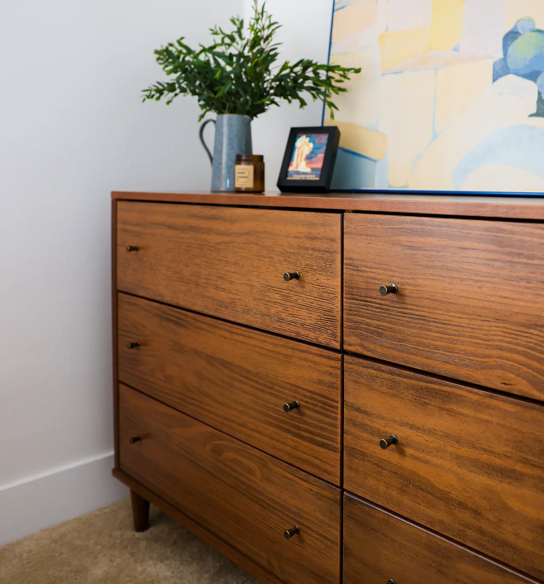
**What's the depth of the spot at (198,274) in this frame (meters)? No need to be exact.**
around 2.1 metres

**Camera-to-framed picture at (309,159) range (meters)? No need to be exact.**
around 2.2 metres

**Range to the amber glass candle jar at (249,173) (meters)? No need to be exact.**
around 2.2 metres

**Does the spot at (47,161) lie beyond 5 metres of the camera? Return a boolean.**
false

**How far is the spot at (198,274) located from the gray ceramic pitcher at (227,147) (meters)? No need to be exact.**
around 0.4 metres

